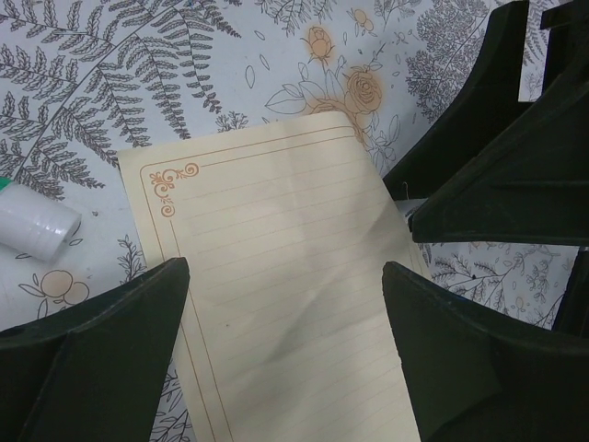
Query: If I'm looking through this camera, how far away is the surface at (x=134, y=422) (inches)?
Result: The camera is 3.9 inches from the surface at (x=134, y=422).
Query: If I'm looking through this camera, how far away is the surface at (x=439, y=79) (inches)?
Result: The camera is 10.3 inches from the surface at (x=439, y=79).
Query: If I'm looking through this camera, how far away is the surface at (x=39, y=314) (inches)?
Result: The camera is 5.0 inches from the surface at (x=39, y=314).
Query: If I'm looking through this camera, how far away is the surface at (x=197, y=215) (inches)?
Result: The camera is 6.3 inches from the surface at (x=197, y=215).
Query: If I'm looking through this camera, how far away is the surface at (x=211, y=251) (inches)?
Result: The camera is 6.3 inches from the surface at (x=211, y=251).
Query: If I'm looking through this camera, how far away is the surface at (x=252, y=398) (inches)?
Result: The camera is 6.3 inches from the surface at (x=252, y=398).
Query: Say the depth of the surface at (x=417, y=204). Measure in inches.
Result: Somewhere near 9.1 inches.
